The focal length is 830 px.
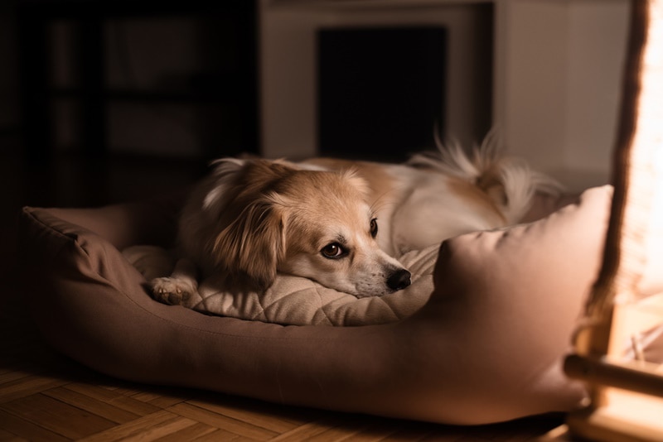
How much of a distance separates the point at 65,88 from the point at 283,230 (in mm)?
5376

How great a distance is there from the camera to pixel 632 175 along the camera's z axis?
111cm

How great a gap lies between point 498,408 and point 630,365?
20.1 inches

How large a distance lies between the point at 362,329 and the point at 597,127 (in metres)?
2.83

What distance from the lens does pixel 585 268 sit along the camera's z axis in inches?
59.8

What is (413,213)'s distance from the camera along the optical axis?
250 cm

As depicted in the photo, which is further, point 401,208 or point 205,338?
point 401,208

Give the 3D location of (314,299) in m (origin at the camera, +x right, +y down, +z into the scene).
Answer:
(-0.04, 0.18, 1.94)

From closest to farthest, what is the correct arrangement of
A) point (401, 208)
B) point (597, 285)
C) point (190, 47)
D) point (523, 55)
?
point (597, 285)
point (401, 208)
point (523, 55)
point (190, 47)

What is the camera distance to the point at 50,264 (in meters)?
2.00

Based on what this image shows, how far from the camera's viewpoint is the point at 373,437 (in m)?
1.65

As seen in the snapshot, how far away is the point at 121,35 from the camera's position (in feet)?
21.8

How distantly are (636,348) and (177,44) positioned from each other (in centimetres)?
541

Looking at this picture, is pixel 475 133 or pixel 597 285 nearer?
pixel 597 285

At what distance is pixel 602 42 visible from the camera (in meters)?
4.07

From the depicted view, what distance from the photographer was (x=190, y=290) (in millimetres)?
2053

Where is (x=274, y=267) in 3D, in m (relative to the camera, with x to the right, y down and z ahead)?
(-0.14, 0.11, 1.99)

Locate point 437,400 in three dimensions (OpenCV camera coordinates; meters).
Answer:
(0.21, 0.35, 1.61)

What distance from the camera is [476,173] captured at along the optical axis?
2805mm

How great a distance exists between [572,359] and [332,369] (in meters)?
0.63

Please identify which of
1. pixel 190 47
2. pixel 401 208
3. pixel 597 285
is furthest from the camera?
pixel 190 47

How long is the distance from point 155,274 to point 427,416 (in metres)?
0.95

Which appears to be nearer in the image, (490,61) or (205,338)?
(205,338)
